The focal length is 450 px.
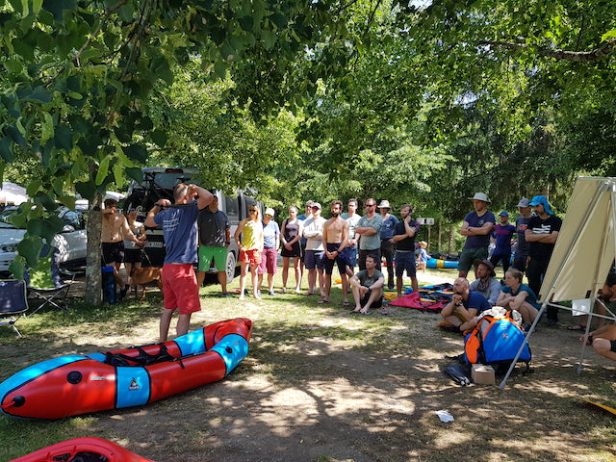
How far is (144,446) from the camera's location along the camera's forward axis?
128 inches

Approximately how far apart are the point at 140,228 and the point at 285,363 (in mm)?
5288

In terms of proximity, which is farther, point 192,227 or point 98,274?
point 98,274

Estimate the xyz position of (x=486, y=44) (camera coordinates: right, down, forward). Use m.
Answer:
(2.96, -3.09, 7.51)

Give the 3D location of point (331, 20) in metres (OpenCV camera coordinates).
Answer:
(0.21, -1.87, 4.02)

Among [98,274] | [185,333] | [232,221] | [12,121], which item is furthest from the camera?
[232,221]

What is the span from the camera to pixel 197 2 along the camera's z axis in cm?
221

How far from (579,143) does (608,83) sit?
5511 millimetres

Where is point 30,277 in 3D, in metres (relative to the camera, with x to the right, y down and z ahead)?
(-4.39, 0.74, 7.16)

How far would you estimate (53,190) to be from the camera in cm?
193

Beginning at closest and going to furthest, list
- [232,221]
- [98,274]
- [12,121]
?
[12,121], [98,274], [232,221]

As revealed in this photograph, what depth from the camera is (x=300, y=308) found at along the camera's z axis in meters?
8.15

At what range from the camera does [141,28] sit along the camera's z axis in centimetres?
214

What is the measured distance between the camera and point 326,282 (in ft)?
28.8

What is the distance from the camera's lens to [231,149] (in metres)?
8.32

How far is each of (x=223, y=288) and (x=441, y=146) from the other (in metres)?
15.6

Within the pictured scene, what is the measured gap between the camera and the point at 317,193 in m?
21.6

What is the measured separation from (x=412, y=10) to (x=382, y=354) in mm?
3839

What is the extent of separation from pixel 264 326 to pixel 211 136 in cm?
366

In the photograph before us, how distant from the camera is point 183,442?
3.31 metres

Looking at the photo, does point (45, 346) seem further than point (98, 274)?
No

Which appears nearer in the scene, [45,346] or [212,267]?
[45,346]

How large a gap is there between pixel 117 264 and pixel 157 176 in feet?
6.87
